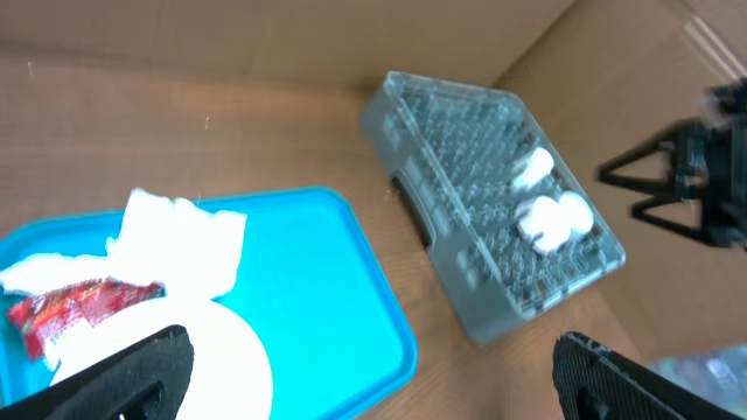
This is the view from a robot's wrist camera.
[request] Sideways move to line up with the red wrapper at column 71, row 308, please. Answer in centimeters.
[reply] left 27.0 centimeters
[request] How much does the wrist need to advance for the fingertips to be even with the red wrapper at column 71, row 308? Answer in centimeters.
[reply] 19.0 centimeters
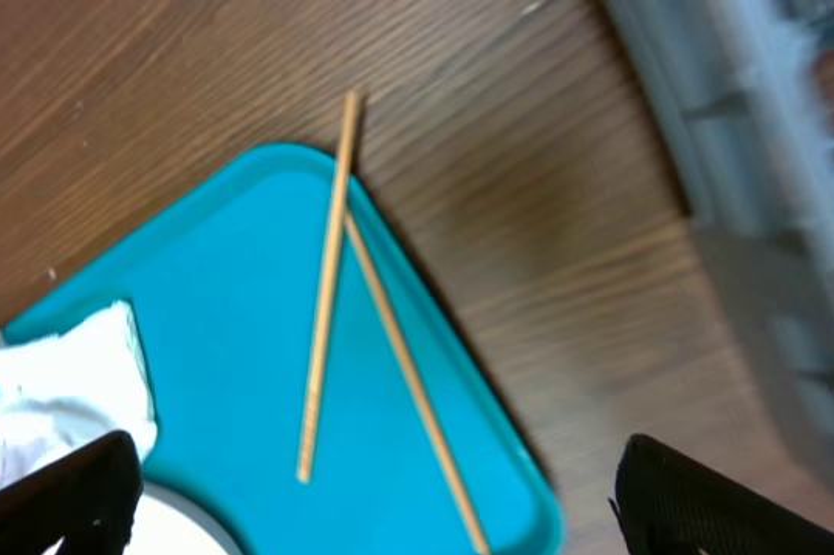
[request] Sideways move to line up with the pale wooden chopstick at column 338, row 206, please. Answer in centimeters.
[reply] left 2.2 centimeters
[request] How much does the wrist need to advance for the fingertips to be even with the pale wooden chopstick at column 338, row 206? Answer in centimeters.
[reply] 18.8 centimeters
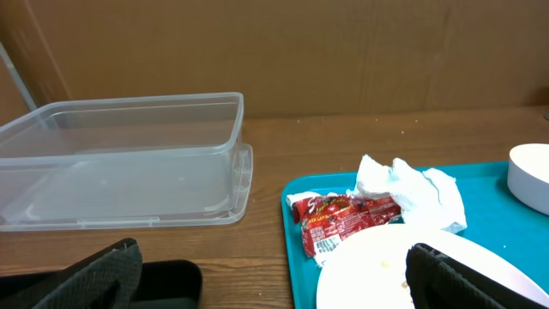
[request] Sideways move to line up with the white bowl at column 528, row 154, please. Answer in centimeters.
[reply] right 34.2 centimeters
[request] How much does the wrist need to advance for the fingertips to be even with the white bowl at column 528, row 154? Answer in centimeters.
[reply] 26.6 centimeters
